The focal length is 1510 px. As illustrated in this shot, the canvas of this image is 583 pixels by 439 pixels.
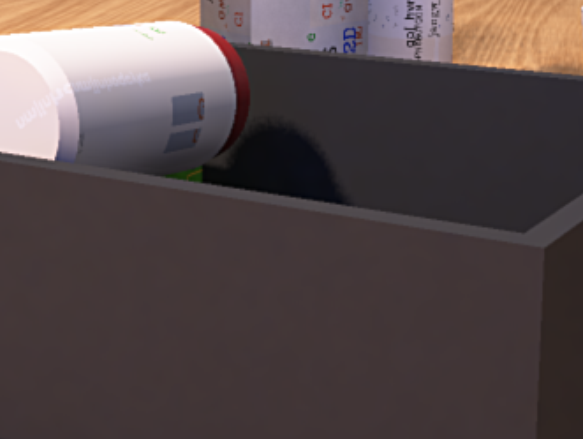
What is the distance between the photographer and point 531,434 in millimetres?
486

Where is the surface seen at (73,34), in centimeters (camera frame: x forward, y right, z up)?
(66.4, -9.7, 8.2)

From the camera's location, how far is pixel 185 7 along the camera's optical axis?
1.72m

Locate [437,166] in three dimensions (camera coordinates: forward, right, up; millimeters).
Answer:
(760, 73, 26)

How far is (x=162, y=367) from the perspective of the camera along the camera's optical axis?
1.825 feet

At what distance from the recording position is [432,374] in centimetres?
49.8

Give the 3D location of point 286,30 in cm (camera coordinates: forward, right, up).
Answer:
(106.6, -0.4, 13.3)

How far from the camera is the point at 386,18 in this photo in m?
1.05

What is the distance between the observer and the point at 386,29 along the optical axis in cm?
105.7

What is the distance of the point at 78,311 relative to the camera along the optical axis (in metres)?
0.57

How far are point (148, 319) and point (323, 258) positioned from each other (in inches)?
3.21

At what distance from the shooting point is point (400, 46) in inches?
41.54

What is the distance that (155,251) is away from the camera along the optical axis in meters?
0.54

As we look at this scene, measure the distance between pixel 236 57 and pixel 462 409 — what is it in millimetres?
300

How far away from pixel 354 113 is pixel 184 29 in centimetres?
10.4
